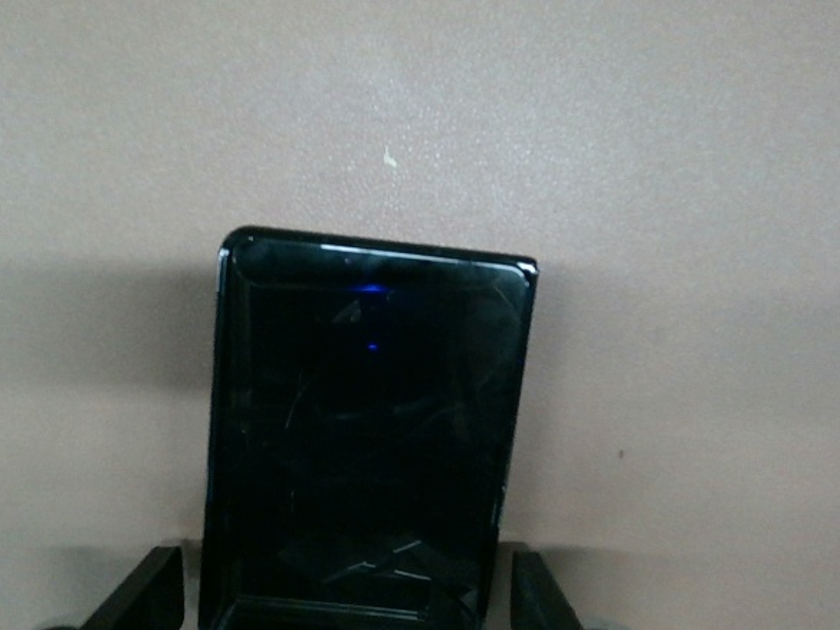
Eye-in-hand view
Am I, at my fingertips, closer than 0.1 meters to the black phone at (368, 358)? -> Yes.
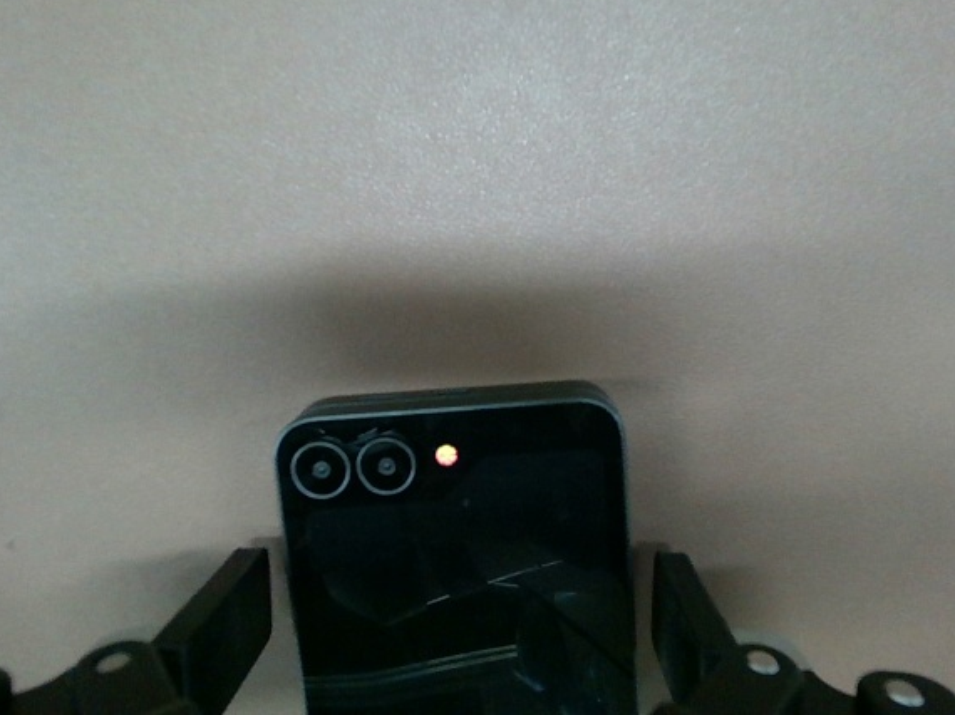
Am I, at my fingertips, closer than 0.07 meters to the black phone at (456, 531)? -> Yes.
